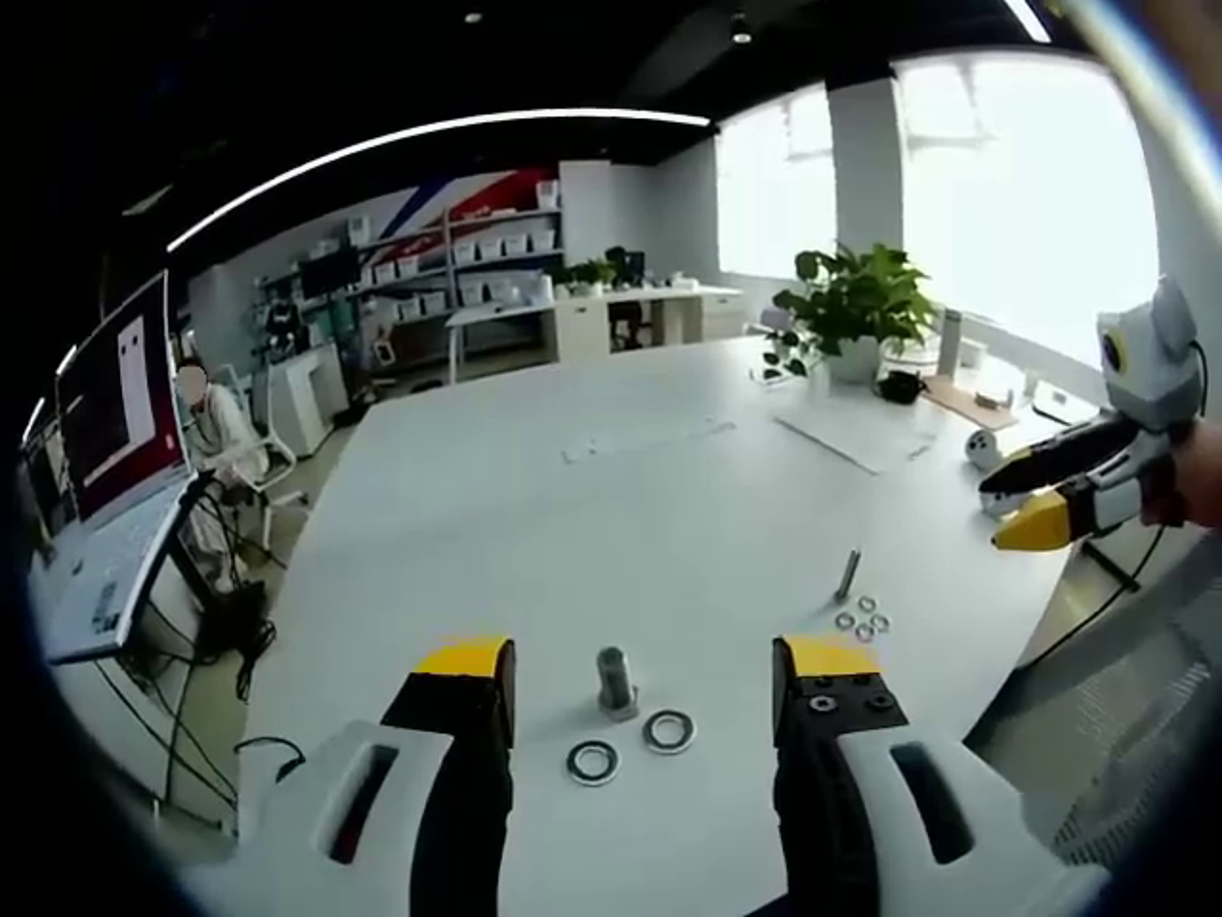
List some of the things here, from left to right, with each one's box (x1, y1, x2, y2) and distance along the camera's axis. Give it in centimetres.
- white desk: [248, 338, 1067, 917]; 46.0 cm
- black computer monitor: [300, 246, 361, 300]; 284.2 cm
- white storage bin: [422, 290, 447, 315]; 478.9 cm
- white desk: [447, 285, 741, 384]; 297.1 cm
- white storage bin: [453, 243, 475, 266]; 465.7 cm
- white storage bin: [460, 281, 485, 308]; 491.1 cm
- white storage bin: [477, 237, 502, 262]; 474.0 cm
- white storage bin: [531, 229, 556, 252]; 491.3 cm
- white storage bin: [537, 180, 559, 210]; 472.6 cm
- metal bolt: [596, 648, 640, 722]; 24.7 cm
- green potted plant: [764, 245, 934, 384]; 78.2 cm

